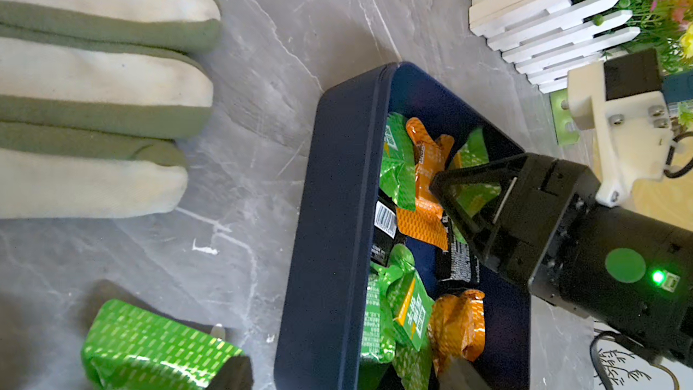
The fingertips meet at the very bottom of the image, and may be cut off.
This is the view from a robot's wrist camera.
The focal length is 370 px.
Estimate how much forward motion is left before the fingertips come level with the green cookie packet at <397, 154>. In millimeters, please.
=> 163
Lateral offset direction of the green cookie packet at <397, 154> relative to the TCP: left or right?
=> right
